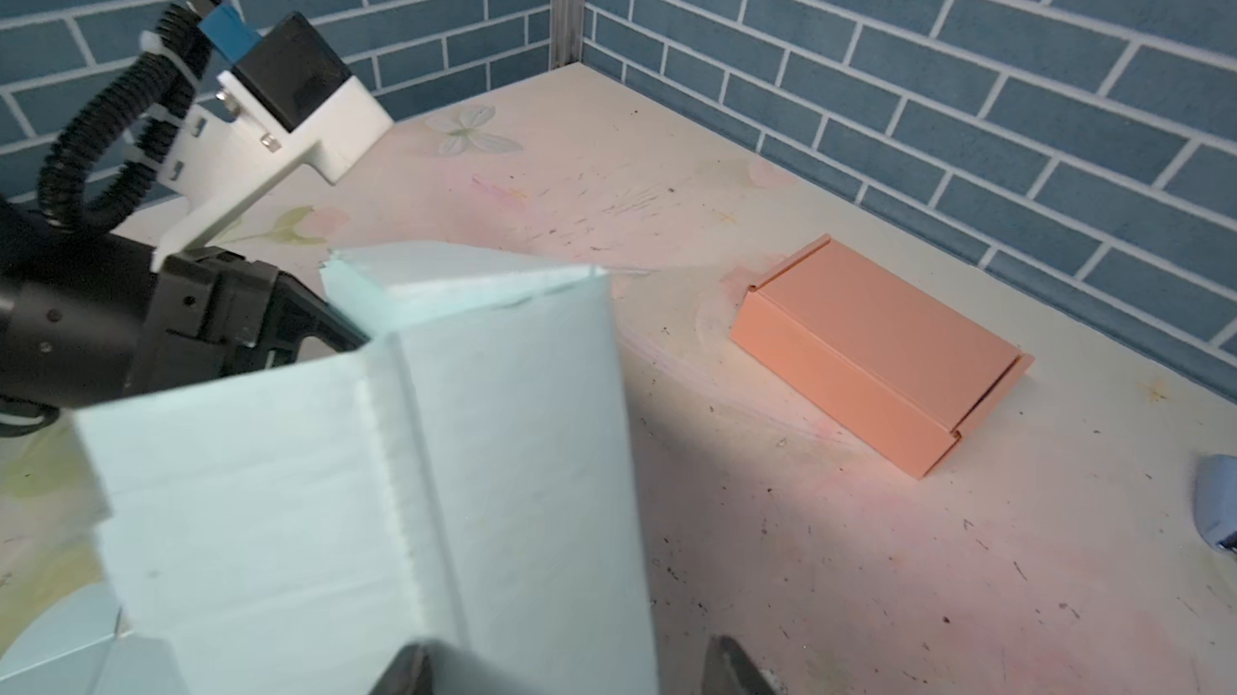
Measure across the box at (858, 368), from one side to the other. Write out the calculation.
True size: about 11.1 cm
Edges: (826, 413), (917, 289)
Size in pixels = sqrt((917 - 826)^2 + (413 - 289)^2) = 154 px
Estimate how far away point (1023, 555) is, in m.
0.323
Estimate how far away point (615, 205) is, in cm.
53.6
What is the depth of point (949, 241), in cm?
54.1
